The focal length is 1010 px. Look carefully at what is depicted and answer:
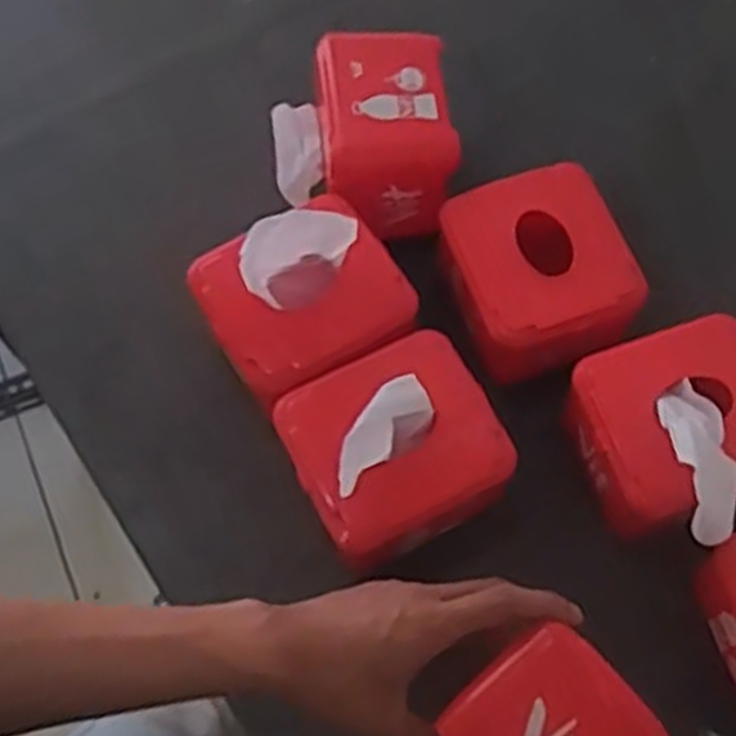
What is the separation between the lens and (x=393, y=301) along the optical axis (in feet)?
2.197

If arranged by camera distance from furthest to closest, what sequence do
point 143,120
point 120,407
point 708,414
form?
point 143,120 > point 120,407 > point 708,414

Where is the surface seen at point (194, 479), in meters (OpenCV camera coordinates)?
(-0.119, 0.077, 0.706)

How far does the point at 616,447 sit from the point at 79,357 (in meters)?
0.410

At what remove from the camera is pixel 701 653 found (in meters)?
0.655

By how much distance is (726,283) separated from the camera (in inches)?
30.99

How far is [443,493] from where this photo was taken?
0.628m

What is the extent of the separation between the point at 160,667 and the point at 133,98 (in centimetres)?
51.4

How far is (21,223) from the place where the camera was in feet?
2.700

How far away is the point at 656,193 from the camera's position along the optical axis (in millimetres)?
822

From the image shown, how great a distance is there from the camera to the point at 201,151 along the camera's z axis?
0.844 metres

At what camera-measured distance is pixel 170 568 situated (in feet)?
2.222

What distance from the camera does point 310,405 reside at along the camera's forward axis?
2.107 ft

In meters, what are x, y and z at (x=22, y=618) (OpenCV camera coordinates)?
(-0.158, 0.115, 0.477)

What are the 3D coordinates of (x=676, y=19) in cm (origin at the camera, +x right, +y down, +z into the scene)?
(27.2, -30.7, 86.5)

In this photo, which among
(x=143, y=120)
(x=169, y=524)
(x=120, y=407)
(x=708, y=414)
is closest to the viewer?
(x=708, y=414)

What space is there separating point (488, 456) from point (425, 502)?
0.160ft

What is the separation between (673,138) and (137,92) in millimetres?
451

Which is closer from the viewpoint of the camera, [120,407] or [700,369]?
[700,369]

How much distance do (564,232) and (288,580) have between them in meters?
0.299

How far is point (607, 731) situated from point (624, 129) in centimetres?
51.4

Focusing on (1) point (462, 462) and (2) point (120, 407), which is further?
(2) point (120, 407)

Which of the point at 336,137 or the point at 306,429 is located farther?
the point at 336,137
